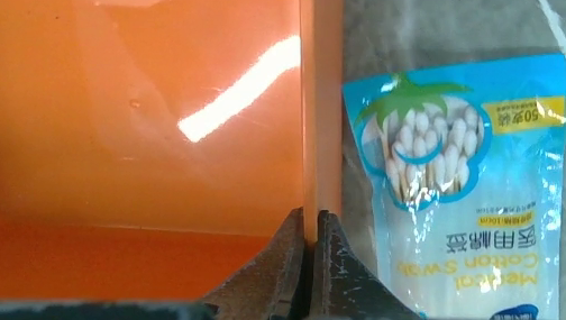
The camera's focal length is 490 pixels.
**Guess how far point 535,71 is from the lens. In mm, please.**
197 mm

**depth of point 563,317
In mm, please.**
233 mm

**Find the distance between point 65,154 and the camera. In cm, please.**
25.0 cm

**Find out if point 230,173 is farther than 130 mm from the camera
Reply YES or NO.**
YES

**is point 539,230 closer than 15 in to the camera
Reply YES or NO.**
YES

